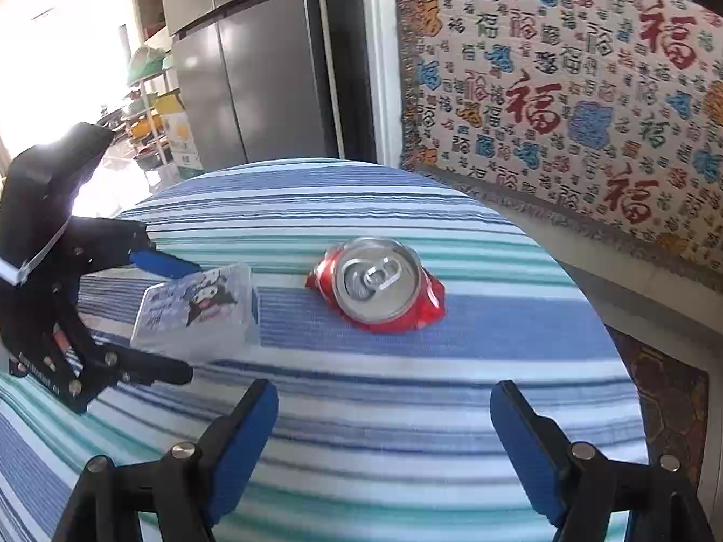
Would the can seen at [381, 283] have to move leftward in the image to sit directly above or below the steel refrigerator seen at [249, 54]?
Yes.
Looking from the camera, where would a wedge on the can seen at [381, 283] stop it from drifting sideways into the steel refrigerator seen at [249, 54], right or left?
Left.
If the steel refrigerator seen at [249, 54] gets picked up only if it is not farther from the camera than the can seen at [381, 283], does the steel refrigerator seen at [249, 54] get picked up?
No.
If depth keying removed only the more distant of the steel refrigerator seen at [249, 54] and the can seen at [381, 283], would the can seen at [381, 283] stay in the picture?
Yes.
If the image were displayed upside down on a monitor, which of the can seen at [381, 283] or the steel refrigerator seen at [249, 54] would a viewer see further up the screen?
The can.
